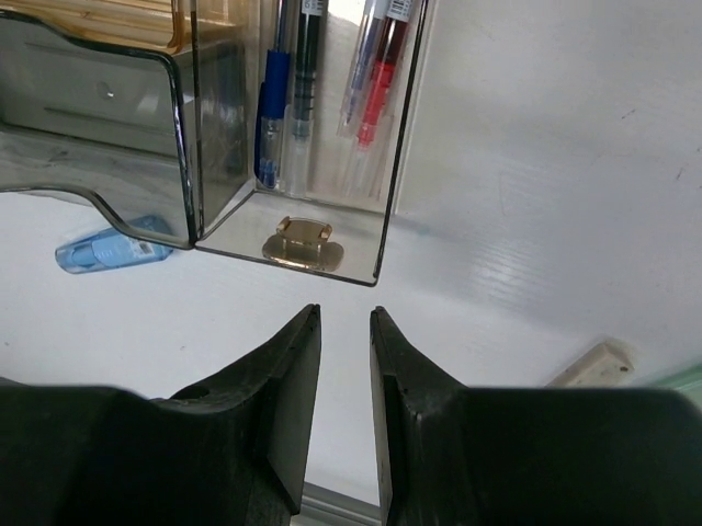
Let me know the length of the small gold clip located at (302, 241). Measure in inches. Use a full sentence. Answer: Tip to tip, the small gold clip located at (302, 241) measures about 1.4 inches.
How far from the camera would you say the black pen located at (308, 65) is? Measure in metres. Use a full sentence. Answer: The depth of the black pen located at (308, 65) is 0.192 metres.
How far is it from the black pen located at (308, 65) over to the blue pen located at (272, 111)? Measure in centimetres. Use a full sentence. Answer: The segment joining the black pen located at (308, 65) and the blue pen located at (272, 111) has a length of 2.8 centimetres.
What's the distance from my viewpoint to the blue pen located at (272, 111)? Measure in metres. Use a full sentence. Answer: The blue pen located at (272, 111) sits 0.204 metres from the camera.
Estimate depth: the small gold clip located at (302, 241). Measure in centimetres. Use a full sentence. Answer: Along the camera's viewing axis, the small gold clip located at (302, 241) is 20.3 centimetres out.
